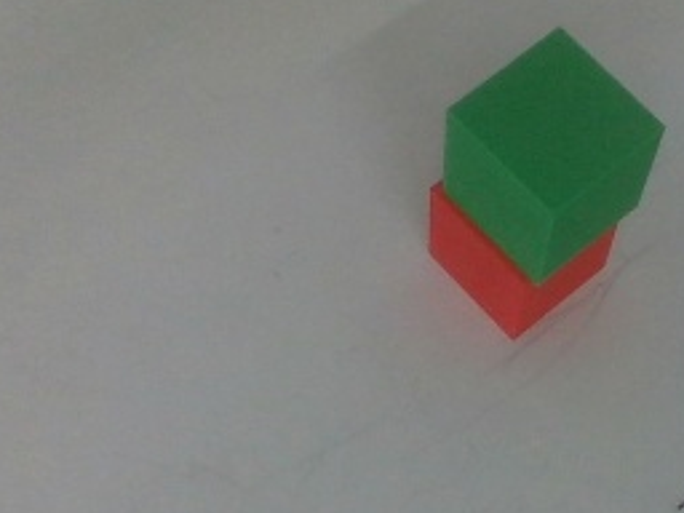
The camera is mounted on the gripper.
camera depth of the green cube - 36 centimetres
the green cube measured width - 6 centimetres
